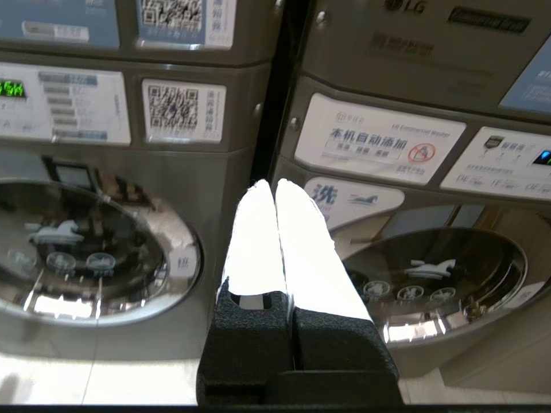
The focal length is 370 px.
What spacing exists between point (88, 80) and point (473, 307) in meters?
0.940

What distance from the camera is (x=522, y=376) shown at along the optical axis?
125.7 cm

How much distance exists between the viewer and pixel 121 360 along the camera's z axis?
1089 millimetres

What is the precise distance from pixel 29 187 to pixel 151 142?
23.2 centimetres

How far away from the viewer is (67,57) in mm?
384

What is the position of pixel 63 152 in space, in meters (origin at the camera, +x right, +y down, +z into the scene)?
(-0.291, -0.075, 0.481)

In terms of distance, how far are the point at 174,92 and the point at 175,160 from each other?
0.370ft

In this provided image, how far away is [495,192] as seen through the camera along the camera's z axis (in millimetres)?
570

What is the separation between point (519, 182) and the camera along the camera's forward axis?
56.0 cm

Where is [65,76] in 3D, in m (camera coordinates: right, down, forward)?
(-0.241, -0.149, 0.401)

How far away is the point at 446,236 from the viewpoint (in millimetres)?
686

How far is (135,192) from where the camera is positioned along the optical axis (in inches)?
22.42

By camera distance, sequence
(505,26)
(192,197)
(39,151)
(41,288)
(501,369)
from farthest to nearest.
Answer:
(501,369)
(41,288)
(192,197)
(39,151)
(505,26)

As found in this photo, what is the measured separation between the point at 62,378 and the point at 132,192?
2.695ft

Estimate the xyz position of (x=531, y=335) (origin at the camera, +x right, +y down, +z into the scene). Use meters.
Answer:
(0.679, 0.347, 1.048)

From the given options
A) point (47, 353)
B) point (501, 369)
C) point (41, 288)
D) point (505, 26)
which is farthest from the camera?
point (501, 369)

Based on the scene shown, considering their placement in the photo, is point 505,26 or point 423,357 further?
point 423,357

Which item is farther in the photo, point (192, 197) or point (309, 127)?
point (192, 197)

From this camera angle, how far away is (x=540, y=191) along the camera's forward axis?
58.0 cm

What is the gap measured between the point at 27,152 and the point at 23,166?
0.120 feet

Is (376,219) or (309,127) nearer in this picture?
(309,127)

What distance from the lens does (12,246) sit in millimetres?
646

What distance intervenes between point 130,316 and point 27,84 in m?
0.603
